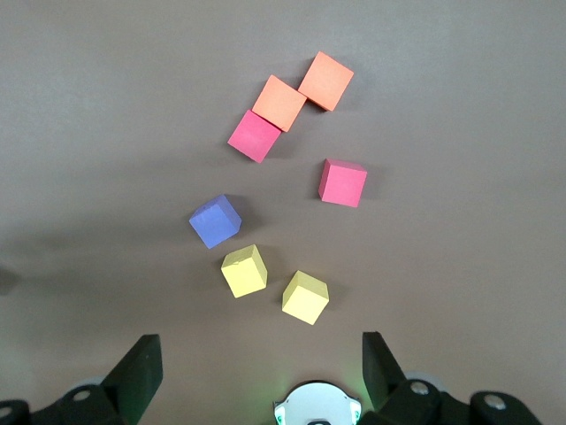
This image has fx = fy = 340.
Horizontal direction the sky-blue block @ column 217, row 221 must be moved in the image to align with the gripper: right.
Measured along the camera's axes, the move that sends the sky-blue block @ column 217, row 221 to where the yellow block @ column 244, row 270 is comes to 4 centimeters to the right, 8 centimeters down and 3 centimeters forward.
